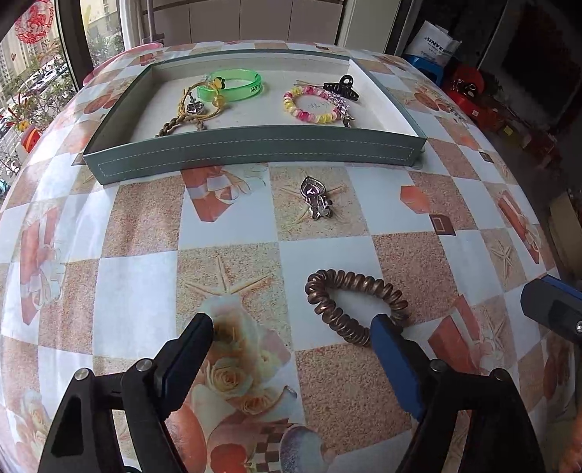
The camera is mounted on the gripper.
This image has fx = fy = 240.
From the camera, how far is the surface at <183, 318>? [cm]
About 12.0cm
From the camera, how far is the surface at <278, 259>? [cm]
About 14.4cm
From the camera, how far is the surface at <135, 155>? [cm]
About 14.5cm
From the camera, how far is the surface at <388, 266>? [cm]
About 15.0cm
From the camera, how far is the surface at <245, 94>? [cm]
About 22.3cm
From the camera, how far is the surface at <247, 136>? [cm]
About 15.7cm
